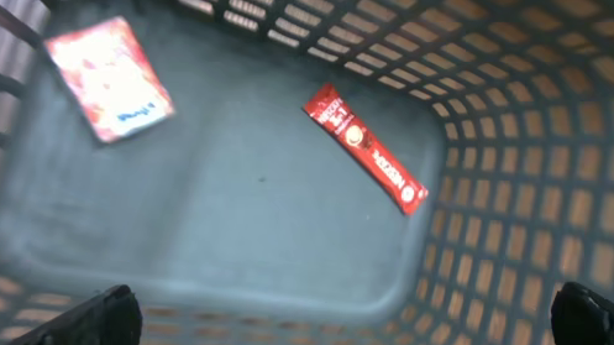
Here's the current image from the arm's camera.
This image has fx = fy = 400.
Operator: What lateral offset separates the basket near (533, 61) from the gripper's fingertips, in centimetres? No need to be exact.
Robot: right by 13 cm
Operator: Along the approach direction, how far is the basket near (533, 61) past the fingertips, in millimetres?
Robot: 218 mm
